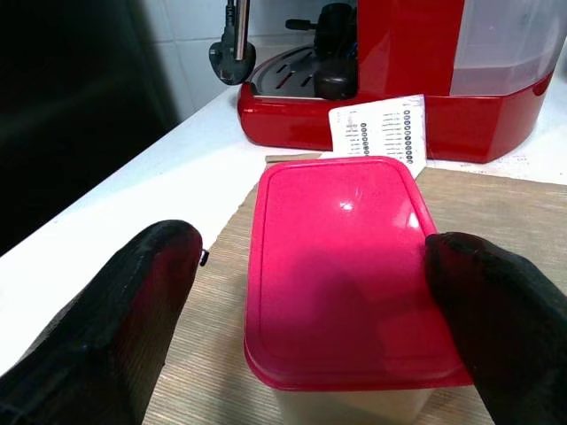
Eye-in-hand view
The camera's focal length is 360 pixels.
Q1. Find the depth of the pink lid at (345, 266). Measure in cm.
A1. 11.3 centimetres or so.

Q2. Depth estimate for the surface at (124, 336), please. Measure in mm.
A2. Around 60 millimetres.

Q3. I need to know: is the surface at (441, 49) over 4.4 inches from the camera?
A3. Yes

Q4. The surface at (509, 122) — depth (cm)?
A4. 24.9 centimetres.

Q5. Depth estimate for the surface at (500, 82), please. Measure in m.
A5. Roughly 0.234 metres.

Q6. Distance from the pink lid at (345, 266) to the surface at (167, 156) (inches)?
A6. Close to 10.7 inches.

